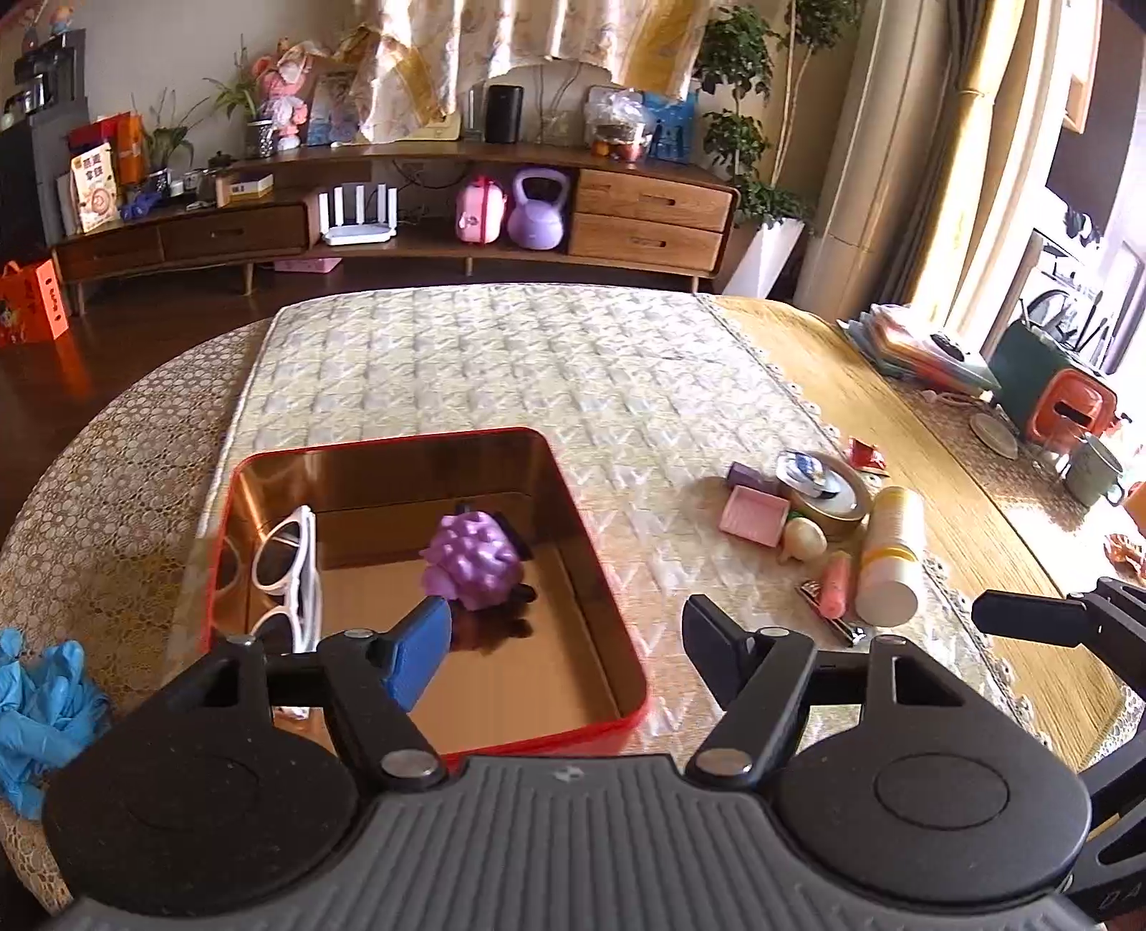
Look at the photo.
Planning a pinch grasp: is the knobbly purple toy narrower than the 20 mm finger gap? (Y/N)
N
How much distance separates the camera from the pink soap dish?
The pink soap dish sits about 364 mm away.
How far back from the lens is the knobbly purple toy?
253 mm, roughly.
